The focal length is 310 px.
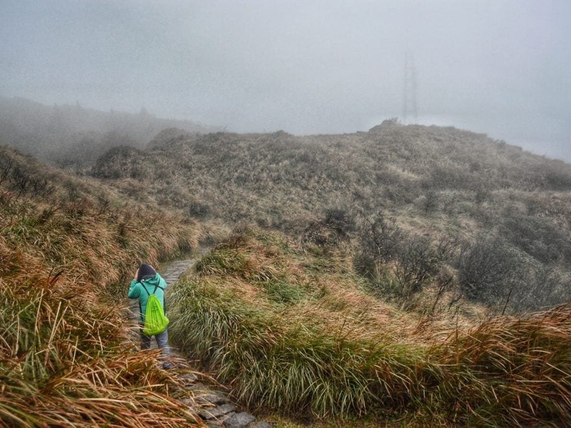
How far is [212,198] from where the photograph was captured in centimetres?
2482

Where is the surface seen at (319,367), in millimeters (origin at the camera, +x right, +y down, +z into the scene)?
(425, 1935, 3891)

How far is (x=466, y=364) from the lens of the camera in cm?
354

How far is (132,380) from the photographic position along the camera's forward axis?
103 inches

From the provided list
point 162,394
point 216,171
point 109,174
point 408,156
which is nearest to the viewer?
point 162,394

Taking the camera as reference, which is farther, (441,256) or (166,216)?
(166,216)

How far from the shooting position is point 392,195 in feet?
92.5

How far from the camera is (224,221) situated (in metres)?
20.7

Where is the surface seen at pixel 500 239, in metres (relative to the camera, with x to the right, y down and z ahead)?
(11.96, 1.43, 17.29)

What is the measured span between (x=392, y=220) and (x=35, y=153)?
32.9 metres

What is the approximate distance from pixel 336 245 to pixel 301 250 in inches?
54.8

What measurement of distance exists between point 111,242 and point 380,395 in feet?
23.5

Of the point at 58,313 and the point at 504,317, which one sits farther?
the point at 504,317

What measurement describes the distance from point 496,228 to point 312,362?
2024 cm

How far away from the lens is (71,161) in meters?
28.4

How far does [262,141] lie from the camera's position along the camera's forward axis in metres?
37.8

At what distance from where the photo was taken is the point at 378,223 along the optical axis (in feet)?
50.1

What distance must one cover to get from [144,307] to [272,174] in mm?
26695

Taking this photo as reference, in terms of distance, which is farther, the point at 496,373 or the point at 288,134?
the point at 288,134

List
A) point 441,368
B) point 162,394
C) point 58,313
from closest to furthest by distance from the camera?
point 162,394
point 58,313
point 441,368

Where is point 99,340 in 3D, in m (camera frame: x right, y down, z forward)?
(-1.75, 1.19, 2.88)

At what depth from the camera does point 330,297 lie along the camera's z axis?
6243 millimetres

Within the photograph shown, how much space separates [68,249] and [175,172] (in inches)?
948
